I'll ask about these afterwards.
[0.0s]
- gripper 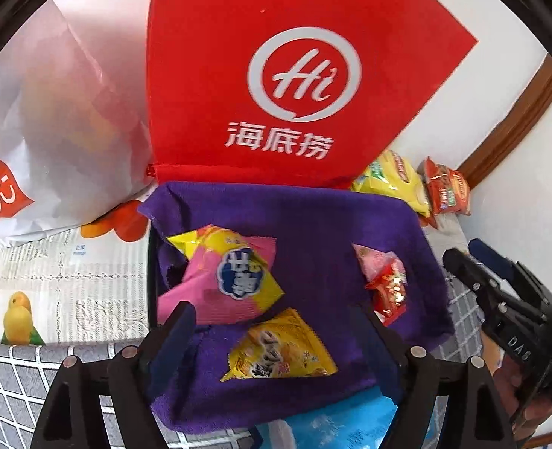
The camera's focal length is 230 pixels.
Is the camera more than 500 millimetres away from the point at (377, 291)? no
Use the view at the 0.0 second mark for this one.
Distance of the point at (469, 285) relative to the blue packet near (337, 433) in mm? 139 millimetres
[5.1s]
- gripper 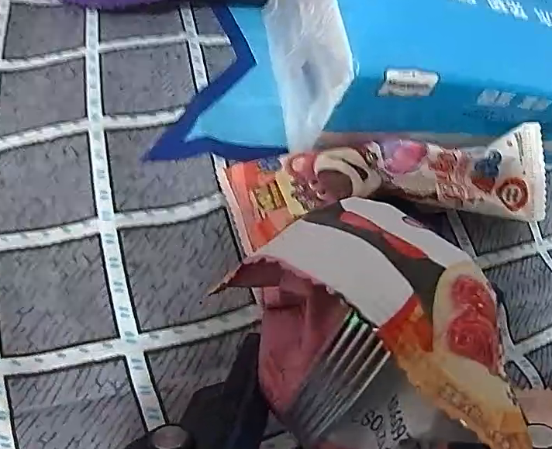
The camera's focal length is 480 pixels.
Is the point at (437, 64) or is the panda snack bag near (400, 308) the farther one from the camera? the point at (437, 64)
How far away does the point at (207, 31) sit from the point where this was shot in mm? 192 millimetres
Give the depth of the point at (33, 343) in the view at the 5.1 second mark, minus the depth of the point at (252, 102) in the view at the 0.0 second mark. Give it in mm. -36 millimetres
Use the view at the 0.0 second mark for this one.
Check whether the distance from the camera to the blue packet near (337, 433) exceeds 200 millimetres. no
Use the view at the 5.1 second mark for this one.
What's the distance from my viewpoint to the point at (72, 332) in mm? 126 millimetres
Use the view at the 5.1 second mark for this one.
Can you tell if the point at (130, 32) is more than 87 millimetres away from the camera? yes
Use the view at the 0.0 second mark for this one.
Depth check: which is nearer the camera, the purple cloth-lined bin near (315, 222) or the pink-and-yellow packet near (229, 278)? the pink-and-yellow packet
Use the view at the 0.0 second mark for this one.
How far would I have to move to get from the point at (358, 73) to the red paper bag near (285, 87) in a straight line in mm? 58 millimetres
